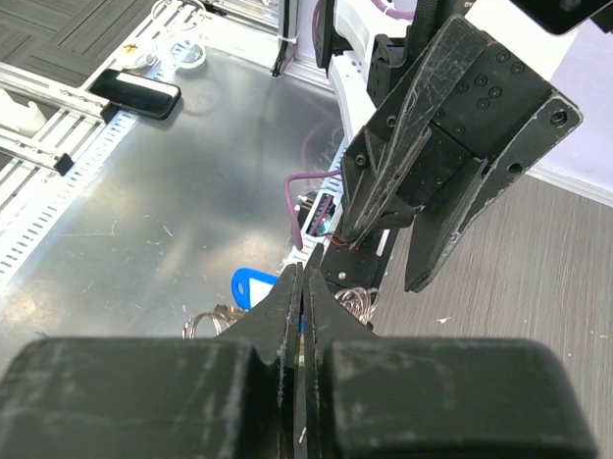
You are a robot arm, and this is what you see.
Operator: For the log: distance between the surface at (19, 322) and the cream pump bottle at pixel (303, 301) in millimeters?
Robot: This image doesn't seem to have a cream pump bottle in it.
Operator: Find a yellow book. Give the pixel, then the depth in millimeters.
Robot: This photo doesn't show any yellow book.
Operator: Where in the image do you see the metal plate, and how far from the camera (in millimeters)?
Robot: (141, 200), 590 millimetres
